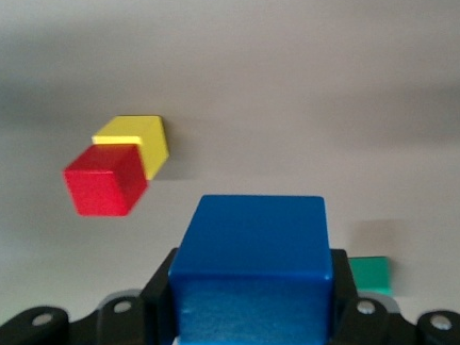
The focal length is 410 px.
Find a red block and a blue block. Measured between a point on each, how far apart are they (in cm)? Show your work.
Red block: at (107, 181), depth ≈ 35.0 cm
Blue block: at (250, 272), depth ≈ 12.6 cm
Offset across the image ≈ 14.3 cm
Depth offset = 35.0 - 12.6 = 22.4 cm
Distance = √(offset across the image² + depth offset²) = √(14.3² + 22.4²) = 26.6 cm
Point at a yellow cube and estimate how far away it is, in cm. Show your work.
Pixel: (142, 130)
Edges: (112, 120), (167, 157)
Size in pixels = √((167 - 112)² + (157 - 120)²) = 66 px
Physical size ≈ 6.7 cm
Depth = focal length × physical size / size in pixels = 410 × 6.7 / 66 = 41.6 cm
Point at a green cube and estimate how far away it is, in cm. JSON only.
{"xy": [368, 269], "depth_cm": 46.3}
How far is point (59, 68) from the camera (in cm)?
41.9
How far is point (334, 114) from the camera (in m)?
0.41
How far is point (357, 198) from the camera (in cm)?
44.7
